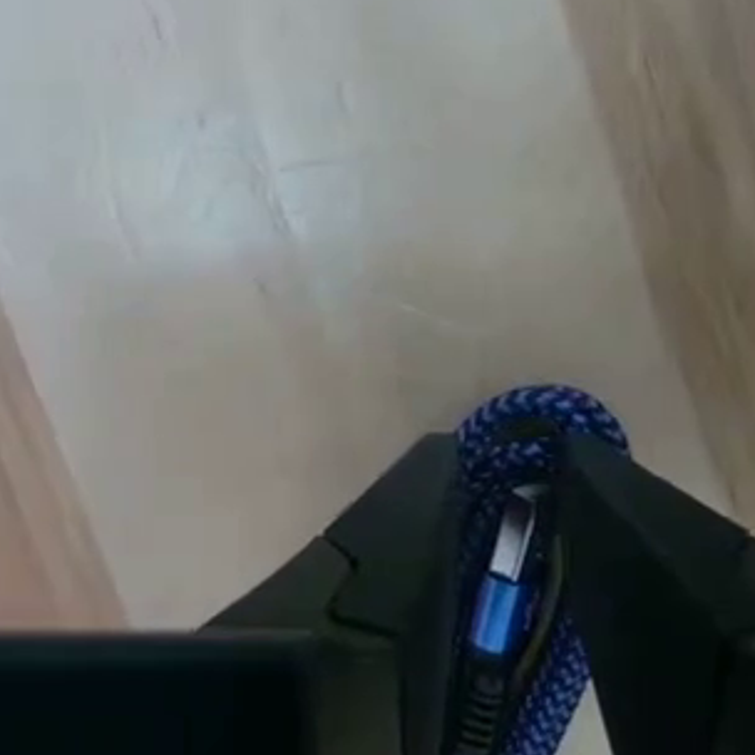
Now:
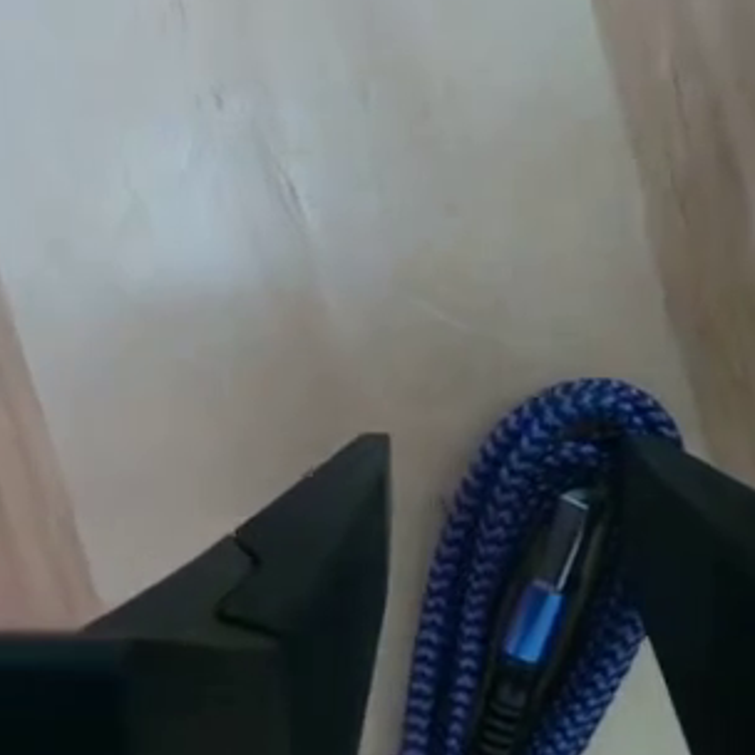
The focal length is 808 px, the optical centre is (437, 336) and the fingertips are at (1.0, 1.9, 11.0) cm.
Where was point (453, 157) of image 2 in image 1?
[430, 162]
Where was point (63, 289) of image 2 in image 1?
[61, 306]
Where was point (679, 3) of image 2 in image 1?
out of view
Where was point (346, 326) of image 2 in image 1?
[334, 328]
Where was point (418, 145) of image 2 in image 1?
[395, 151]
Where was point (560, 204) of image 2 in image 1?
[538, 202]
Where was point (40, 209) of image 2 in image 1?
[35, 234]
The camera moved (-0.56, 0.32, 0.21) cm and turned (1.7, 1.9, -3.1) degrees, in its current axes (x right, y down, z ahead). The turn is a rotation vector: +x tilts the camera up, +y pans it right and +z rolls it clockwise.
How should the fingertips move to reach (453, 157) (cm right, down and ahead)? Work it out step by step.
In image 1: (430, 162)
Lens distortion: small
With the camera's turn undone = (430, 162) rotated by (-1.7, -1.9, 3.1) degrees = (412, 186)
Parallax in x = 412 - 453 = -41 px
Pixels from centre = 412 - 437 = -25 px
Depth = (focal length * move right - pixels from centre * move ahead) / parallax = (808 * (-0.56) - (-25) * 0.21) / (-41) = (-452.48 - (-5.25)) / (-41) = -447.23 / (-41) = 10.9 cm
Right of the camera = (x - centre x) * depth / focal length = (453 - 437) * 10.9 / 808 = 0.2 cm
Down from the camera = (y - centre y) * depth / focal length = (157 - 336) * 10.9 / 808 = -2.4 cm
From the fingertips = (right, down, depth) - fingertips = (0.2, -2.4, 10.9) - (1.0, 1.9, 11.0) = (-0.8, -4.3, -0.1) cm
Between the fingers? no
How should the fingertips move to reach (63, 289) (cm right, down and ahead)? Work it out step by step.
In image 1: (61, 306)
Lens distortion: small
With the camera's turn undone = (61, 306) rotated by (-1.7, -1.9, 3.1) degrees = (30, 308)
Parallax in x = 30 - 63 = -33 px
Pixels from centre = 30 - 437 = -407 px
Depth = (focal length * move right - pixels from centre * move ahead) / parallax = (808 * (-0.56) - (-407) * 0.21) / (-33) = (-452.48 - (-85.47)) / (-33) = -367.01 / (-33) = 11.1 cm
Right of the camera = (x - centre x) * depth / focal length = (63 - 437) * 11.1 / 808 = -5.1 cm
Down from the camera = (y - centre y) * depth / focal length = (289 - 336) * 11.1 / 808 = -0.6 cm
From the fingertips = (right, down, depth) - fingertips = (-5.1, -0.6, 11.1) - (1.0, 1.9, 11.0) = (-6.1, -2.5, 0.1) cm
Between the fingers? no
